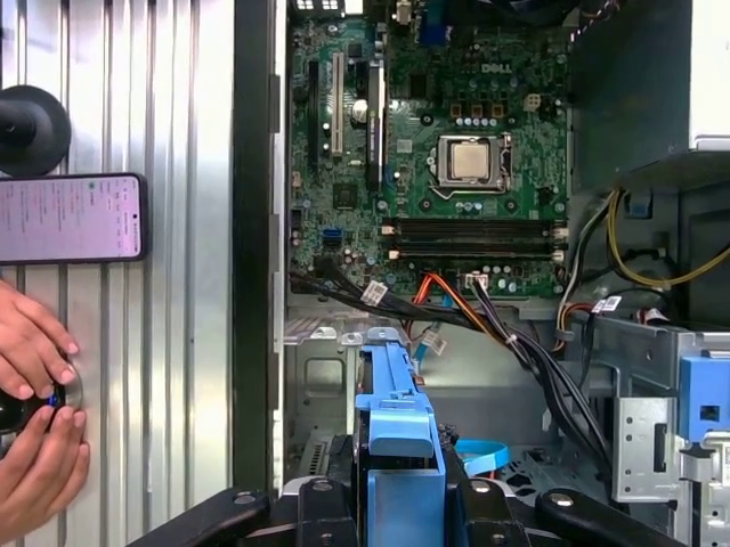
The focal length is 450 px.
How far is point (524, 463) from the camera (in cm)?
40.0
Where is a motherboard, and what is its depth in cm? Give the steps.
Location: (445, 171)
Opposite edges: (292, 154), (566, 161)
Span in the image = √((566 - 292)² + (161 - 154)²) = 274 px
Physical span ≈ 24.2 cm
Distance from the camera = focal length · physical span / span in the image = 450 · 24.2 / 274 = 39.7 cm
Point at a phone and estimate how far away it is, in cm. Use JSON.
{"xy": [69, 218], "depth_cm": 40.2}
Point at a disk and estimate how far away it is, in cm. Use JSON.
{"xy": [399, 446], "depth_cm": 12.3}
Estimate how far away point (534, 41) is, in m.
0.394
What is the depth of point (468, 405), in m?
0.419
